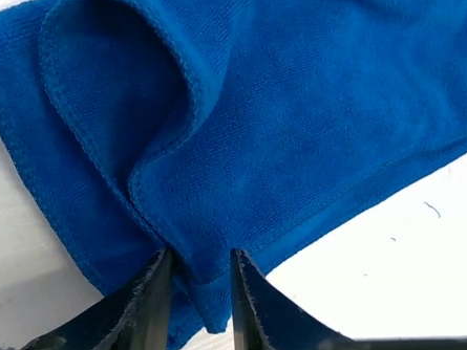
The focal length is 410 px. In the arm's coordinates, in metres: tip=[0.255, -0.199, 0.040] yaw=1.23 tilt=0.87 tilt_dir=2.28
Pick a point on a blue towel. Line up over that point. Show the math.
Blue towel: pixel (132, 65)
Where the gripper would land: (191, 248)
Offset right in the picture: about -0.020 m
Offset up in the picture: about 0.066 m
Picture right, in the arm's axes = (cos(yaw), sin(yaw)) = (cos(1.23), sin(1.23)) = (0.334, 0.942)
Picture up, in the arm's axes = (-sin(yaw), cos(yaw)) = (-0.942, 0.334)
Move = offset right * picture right + offset up * picture up = -0.020 * (0.334, 0.942) + 0.066 * (-0.942, 0.334) = (-0.069, 0.003) m
Target = tip + move = (0.255, -0.199) + (-0.069, 0.003) = (0.186, -0.196) m
Length of the move = sqrt((-0.069)^2 + 0.003^2) = 0.069 m
Already lined up (within 0.02 m)? 0.069 >= 0.02, so no
